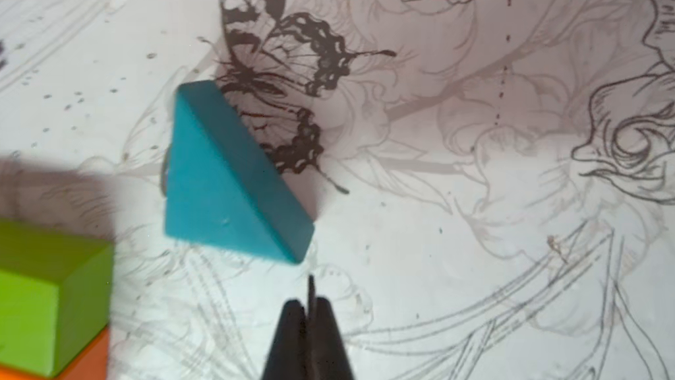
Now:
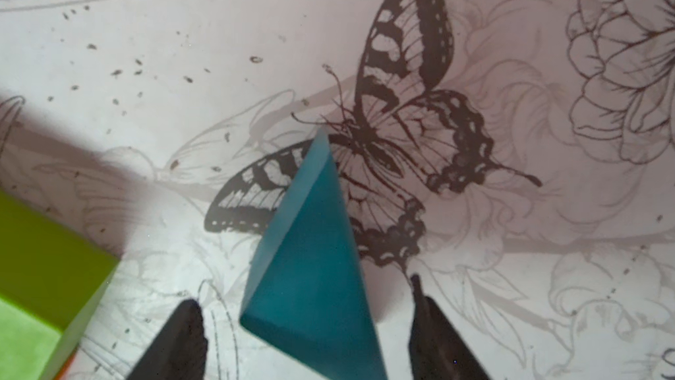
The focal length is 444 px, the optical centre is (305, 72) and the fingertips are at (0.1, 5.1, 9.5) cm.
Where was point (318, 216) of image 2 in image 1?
[186, 135]
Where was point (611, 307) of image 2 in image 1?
[503, 131]
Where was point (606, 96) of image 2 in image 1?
out of view
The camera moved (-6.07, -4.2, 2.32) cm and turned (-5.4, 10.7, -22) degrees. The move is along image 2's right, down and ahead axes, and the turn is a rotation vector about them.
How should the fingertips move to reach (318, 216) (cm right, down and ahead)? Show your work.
In image 1: (186, 135)
Lens distortion: small
Corrected for the turn = (186, 135) rotated by (5.4, -10.7, 22) degrees = (86, 28)
Disparity in x = 86 − 318 = -232 px
Pixels from centre = 86 − 305 = -219 px
Depth = (focal length × move right − pixels from centre × move ahead) / disparity = (444 × (-6.07) − (-219) × 2.32) / (-232) = (-2695.08 − (-508.08)) / (-232) = -2187 / (-232) = 9.4 cm
Right of the camera ≈ 0.3 cm
Down from the camera ≈ 2.9 cm
From the fingertips = (right, down, depth) − fingertips = (0.3, 2.9, 9.4) − (0.1, 5.1, 9.5) = (0.2, -2.2, -0.1) cm
Would closing now pinch that exact spot? no
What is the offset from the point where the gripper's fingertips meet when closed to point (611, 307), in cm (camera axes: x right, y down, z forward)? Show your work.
In image 1: (503, 131)
Lens distortion: small
Corrected for the turn = (503, 131) rotated by (5.4, -10.7, 22) degrees = (384, 137)
Disparity in x = 384 − 611 = -227 px
Pixels from centre = 384 − 305 = 79 px
Depth = (focal length × move right − pixels from centre × move ahead) / disparity = (444 × (-6.07) − 79 × 2.32) / (-227) = (-2695.08 − 183.28) / (-227) = -2878.36 / (-227) = 12.7 cm
Right of the camera ≈ 8.8 cm
Down from the camera ≈ 6.3 cm
From the fingertips = (right, down, depth) − fingertips = (8.8, 6.3, 12.7) − (0.1, 5.1, 9.5) = (8.7, 1.2, 3.2) cm
Would closing now pinch that exact spot? no
